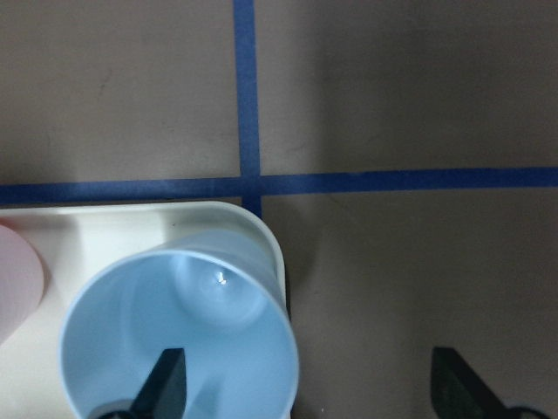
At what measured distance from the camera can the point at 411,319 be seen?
0.218 metres

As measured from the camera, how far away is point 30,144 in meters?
0.205

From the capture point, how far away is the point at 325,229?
21.1 cm

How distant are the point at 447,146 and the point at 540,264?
0.266ft

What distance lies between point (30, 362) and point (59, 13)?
0.185 meters

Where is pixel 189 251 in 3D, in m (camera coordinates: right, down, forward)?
(-0.036, 0.016, 0.155)

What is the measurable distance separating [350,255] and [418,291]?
4.2 centimetres

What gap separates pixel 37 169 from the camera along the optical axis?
0.207 m

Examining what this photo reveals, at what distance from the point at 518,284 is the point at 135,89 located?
0.731 feet

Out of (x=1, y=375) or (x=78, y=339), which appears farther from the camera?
(x=1, y=375)

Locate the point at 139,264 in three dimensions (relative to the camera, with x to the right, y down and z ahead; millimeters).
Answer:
(-63, 24, 178)

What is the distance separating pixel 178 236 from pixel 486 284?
0.165 m

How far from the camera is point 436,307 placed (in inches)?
8.55

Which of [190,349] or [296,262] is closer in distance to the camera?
[190,349]

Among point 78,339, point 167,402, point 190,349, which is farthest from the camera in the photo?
point 190,349

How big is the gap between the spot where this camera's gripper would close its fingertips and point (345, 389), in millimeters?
81

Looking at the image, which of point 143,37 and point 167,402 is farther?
point 143,37

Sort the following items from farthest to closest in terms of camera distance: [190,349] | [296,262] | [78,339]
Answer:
[296,262]
[190,349]
[78,339]

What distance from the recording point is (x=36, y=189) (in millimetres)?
209

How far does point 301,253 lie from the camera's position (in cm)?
21.3

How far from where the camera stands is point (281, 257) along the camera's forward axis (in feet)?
0.665

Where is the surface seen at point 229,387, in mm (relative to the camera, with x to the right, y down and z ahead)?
(-23, 77, 175)

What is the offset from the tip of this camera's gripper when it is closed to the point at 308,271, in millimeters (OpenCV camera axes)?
(2, -25, 54)

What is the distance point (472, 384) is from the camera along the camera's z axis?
0.119 metres

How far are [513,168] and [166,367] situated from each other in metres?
0.186

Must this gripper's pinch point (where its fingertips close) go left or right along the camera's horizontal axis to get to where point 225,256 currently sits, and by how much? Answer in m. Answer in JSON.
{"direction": "left", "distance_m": 0.035}

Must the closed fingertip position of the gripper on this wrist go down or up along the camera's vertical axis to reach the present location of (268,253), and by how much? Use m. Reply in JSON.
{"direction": "up", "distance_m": 0.036}
